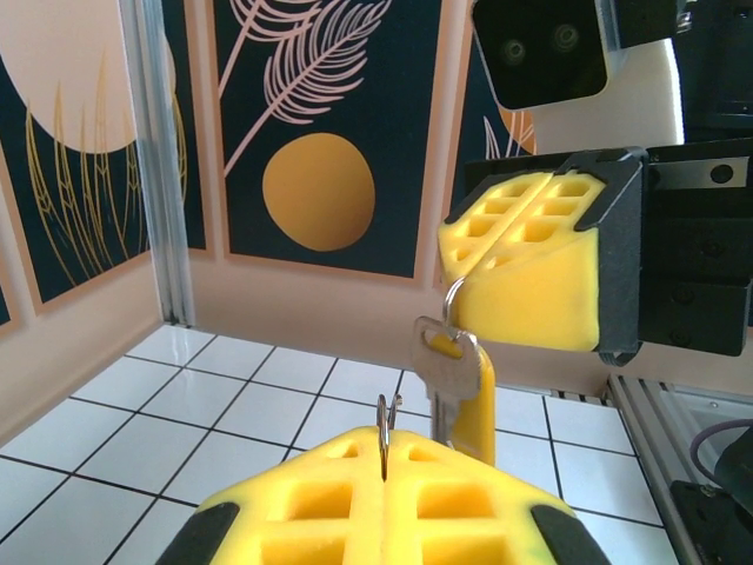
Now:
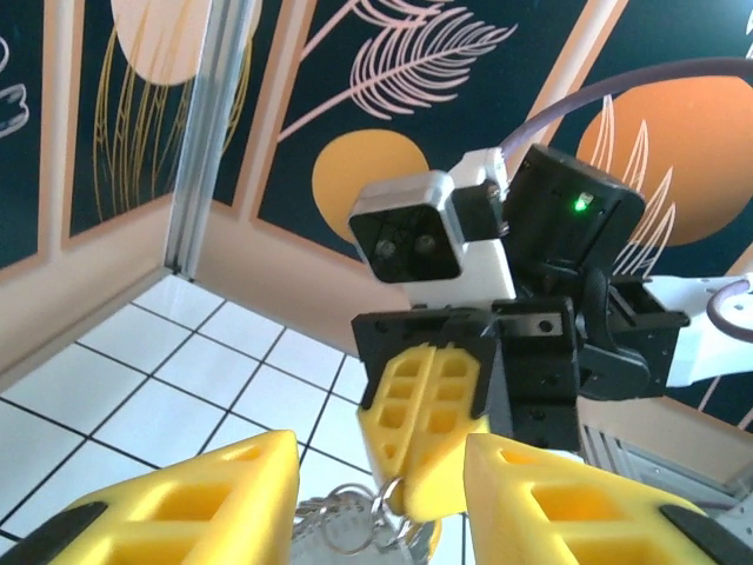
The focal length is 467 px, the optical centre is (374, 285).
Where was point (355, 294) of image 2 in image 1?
[339, 300]
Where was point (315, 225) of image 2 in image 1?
[283, 245]
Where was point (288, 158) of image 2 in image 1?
[238, 189]
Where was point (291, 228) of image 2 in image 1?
[262, 254]
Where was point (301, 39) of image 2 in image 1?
[214, 78]
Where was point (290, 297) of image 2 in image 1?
[282, 320]
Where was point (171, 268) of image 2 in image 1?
[169, 321]
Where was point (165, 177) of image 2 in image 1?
[134, 236]
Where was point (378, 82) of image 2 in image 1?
[290, 93]
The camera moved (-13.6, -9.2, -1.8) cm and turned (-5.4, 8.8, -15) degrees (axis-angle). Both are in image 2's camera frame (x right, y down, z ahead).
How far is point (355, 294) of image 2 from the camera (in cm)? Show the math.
In image 1: (339, 300)
Lens distortion: small
Corrected for the turn = (339, 300) rotated by (5.4, -8.8, 15) degrees = (269, 237)
Parallax in x = 269 - 355 = -86 px
Pixels from centre = 269 - 374 = -105 px
Depth = (focal length × move right - pixels from centre × move ahead) / parallax = (467 × (-13.6) - (-105) × (-1.8)) / (-86) = (-6351.2 - 189) / (-86) = -6540.2 / (-86) = 76.0 cm
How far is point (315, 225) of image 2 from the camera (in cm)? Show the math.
In image 1: (283, 245)
Lens distortion: small
Corrected for the turn = (283, 245) rotated by (5.4, -8.8, 15) degrees = (225, 165)
Parallax in x = 225 - 315 = -90 px
Pixels from centre = 225 - 374 = -149 px
Depth = (focal length × move right - pixels from centre × move ahead) / parallax = (467 × (-13.6) - (-149) × (-1.8)) / (-90) = (-6351.2 - 268.2) / (-90) = -6619.4 / (-90) = 73.5 cm
